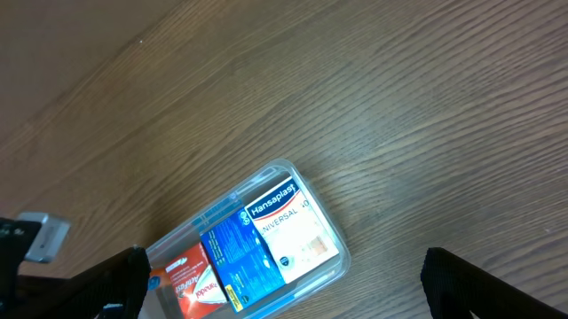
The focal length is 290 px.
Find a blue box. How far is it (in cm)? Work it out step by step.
Location: (233, 242)
Edges: (222, 220), (260, 299)
Apparent size = sqrt((260 - 222)^2 + (299 - 220)^2) = 88 px
Real size ≈ 10.9 cm
Distance from the camera = focal length * real size / apparent size = 290 * 10.9 / 88 = 35.9 cm
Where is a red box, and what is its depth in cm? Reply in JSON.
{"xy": [201, 298], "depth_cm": 38.4}
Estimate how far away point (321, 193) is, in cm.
38.1
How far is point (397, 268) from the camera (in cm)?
34.3
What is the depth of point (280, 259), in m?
0.346
